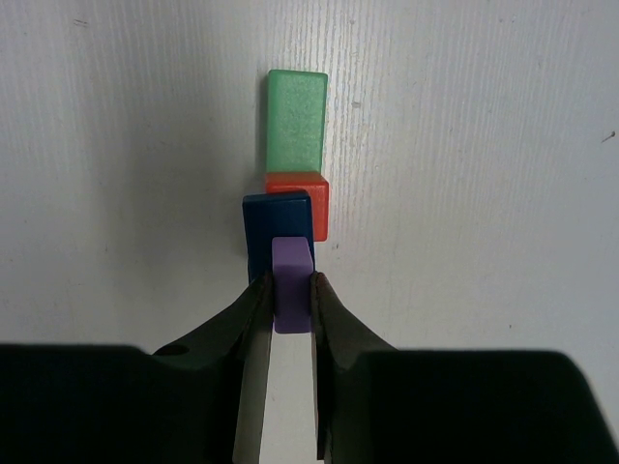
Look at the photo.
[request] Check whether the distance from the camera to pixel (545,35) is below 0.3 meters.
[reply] Yes
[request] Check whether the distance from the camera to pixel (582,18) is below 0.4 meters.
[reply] Yes
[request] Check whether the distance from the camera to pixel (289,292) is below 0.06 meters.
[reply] No
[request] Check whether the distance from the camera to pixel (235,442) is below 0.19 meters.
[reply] Yes
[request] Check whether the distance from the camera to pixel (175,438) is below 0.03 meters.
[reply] No
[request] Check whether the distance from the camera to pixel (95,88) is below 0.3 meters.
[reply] Yes
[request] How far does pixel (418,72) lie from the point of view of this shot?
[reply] It's about 0.223 meters away.
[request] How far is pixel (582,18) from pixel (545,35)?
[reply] About 0.024 meters, straight-line.
